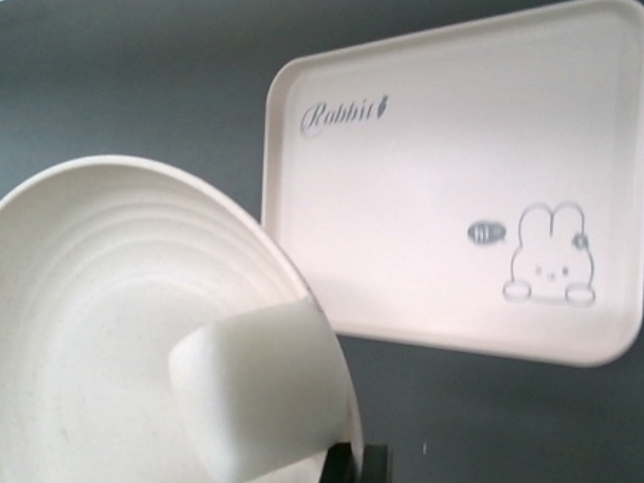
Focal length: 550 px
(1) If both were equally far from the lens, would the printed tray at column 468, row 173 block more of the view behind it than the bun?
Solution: yes
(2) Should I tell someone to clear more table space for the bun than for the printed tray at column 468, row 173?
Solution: no
